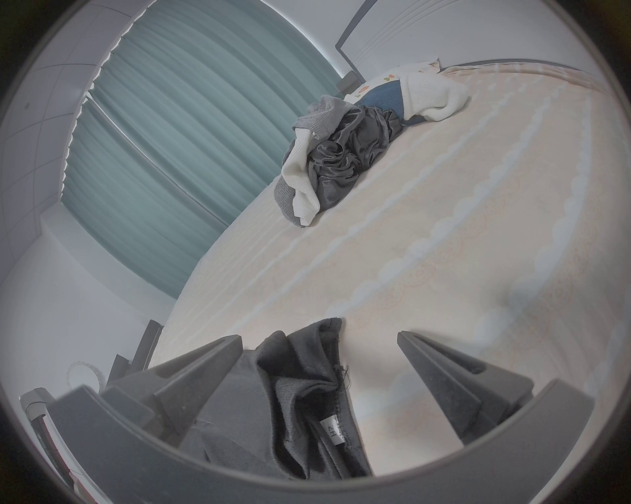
1. Depth reading at pixel x=425, y=220? Roughly is fine.
13 centimetres
2. Find the depth of pixel x=247, y=167. Roughly is fine.
135 centimetres
3. Does pixel x=335, y=255 appear closer to the camera than pixel x=175, y=208 in this picture?
yes
